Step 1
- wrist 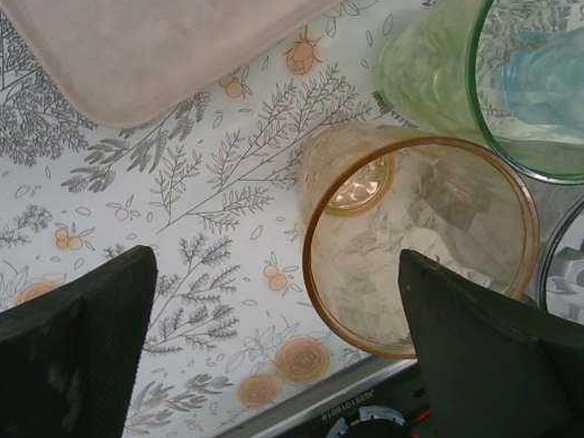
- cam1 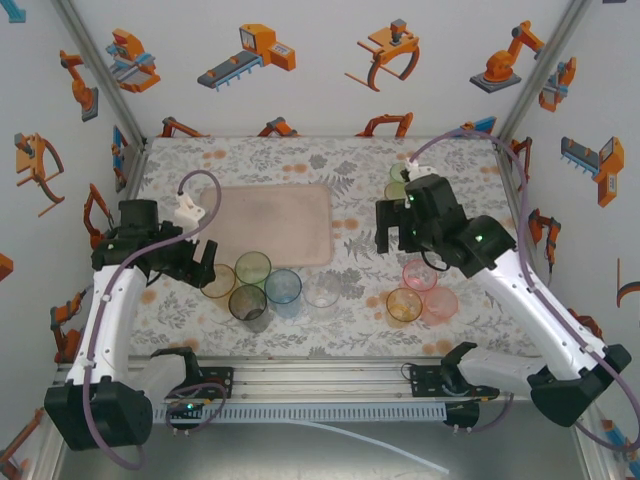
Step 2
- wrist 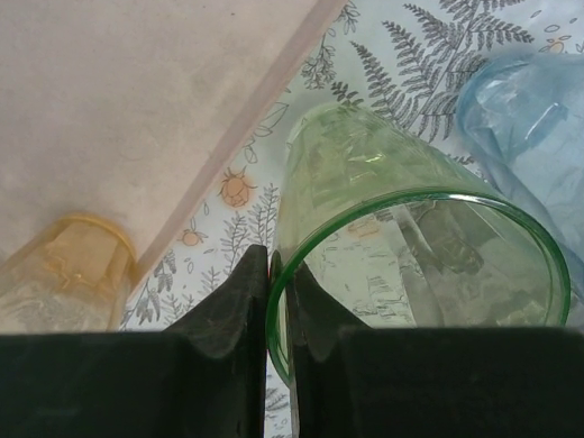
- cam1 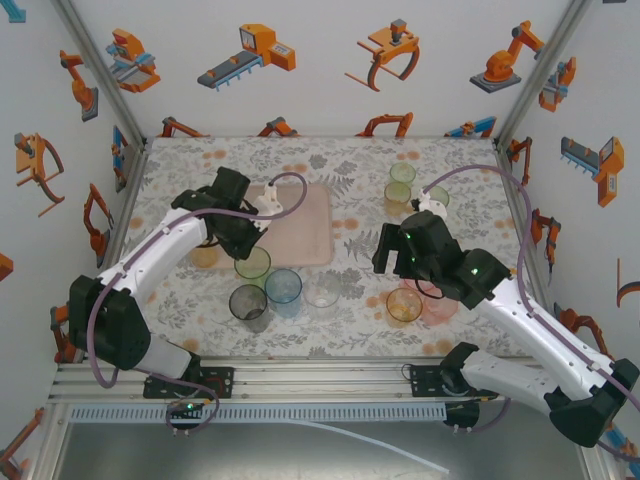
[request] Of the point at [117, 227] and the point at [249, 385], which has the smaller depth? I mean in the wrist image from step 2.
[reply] Should be the point at [249, 385].
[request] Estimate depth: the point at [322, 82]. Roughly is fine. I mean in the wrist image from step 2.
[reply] 231 mm from the camera.
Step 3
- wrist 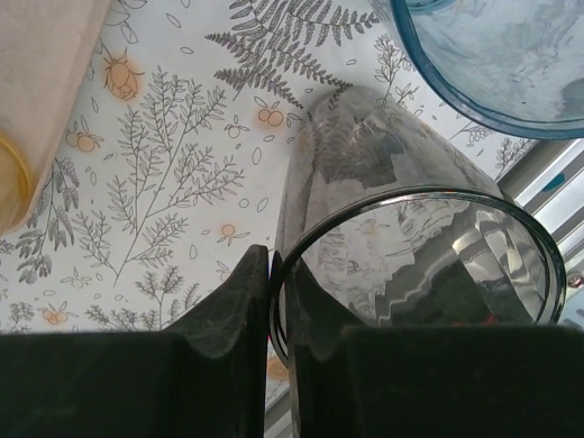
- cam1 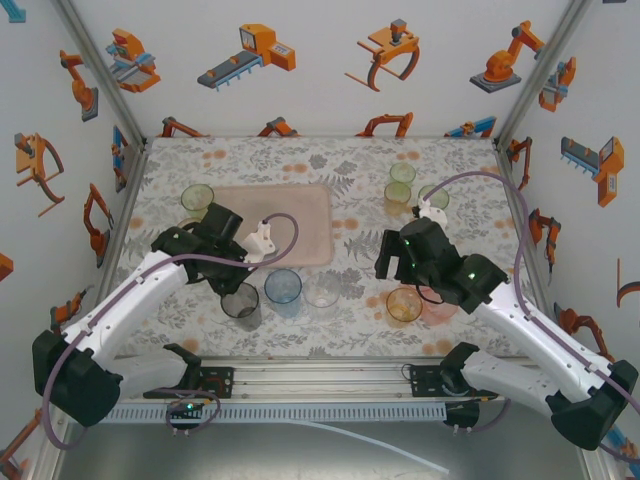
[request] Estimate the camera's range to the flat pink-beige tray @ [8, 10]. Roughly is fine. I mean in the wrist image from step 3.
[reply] 203 mm or so.
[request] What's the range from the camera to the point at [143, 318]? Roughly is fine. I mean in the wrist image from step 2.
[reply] Close to 308 mm.
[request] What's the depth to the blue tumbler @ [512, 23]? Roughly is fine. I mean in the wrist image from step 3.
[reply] Looks like 215 mm.
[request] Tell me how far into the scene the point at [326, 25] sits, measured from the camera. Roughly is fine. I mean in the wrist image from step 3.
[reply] The camera is 214 mm from the point at [326, 25].
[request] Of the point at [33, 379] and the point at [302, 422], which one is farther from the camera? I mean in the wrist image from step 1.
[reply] The point at [302, 422] is further.
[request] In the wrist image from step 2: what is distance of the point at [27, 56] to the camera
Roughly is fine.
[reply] The point at [27, 56] sits about 216 mm away.
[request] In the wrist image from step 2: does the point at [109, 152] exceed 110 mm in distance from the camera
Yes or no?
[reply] Yes.
